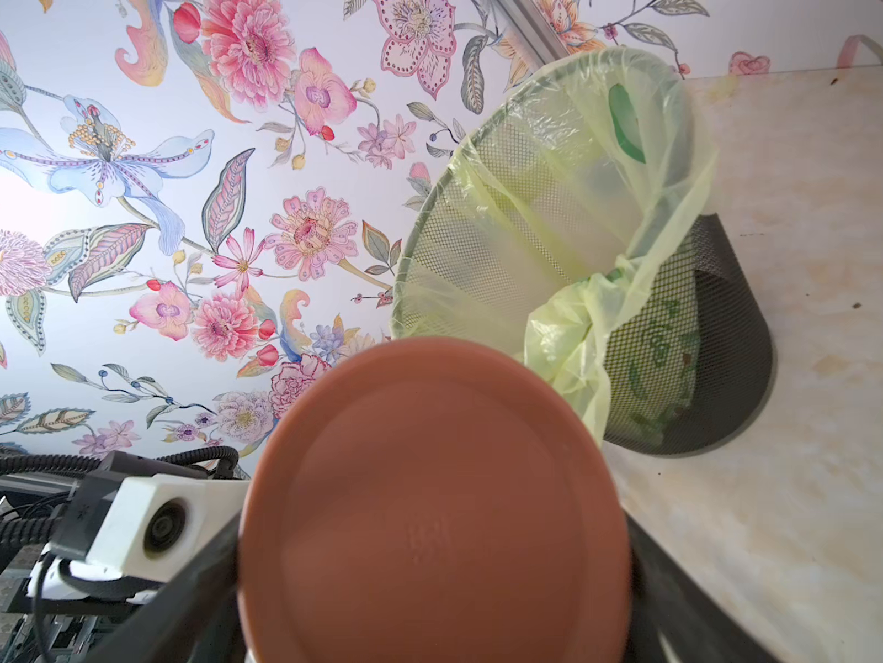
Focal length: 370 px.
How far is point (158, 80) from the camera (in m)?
0.492
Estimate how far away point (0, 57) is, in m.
0.435
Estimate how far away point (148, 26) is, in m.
0.468
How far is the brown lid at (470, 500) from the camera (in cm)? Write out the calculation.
Actual size ~ 7.8 cm
Opposite edges: (246, 500), (617, 500)
Size in pixels = 617 - 246 = 371 px
Distance = focal length * actual size / size in pixels = 370 * 7.8 / 371 = 7.8 cm
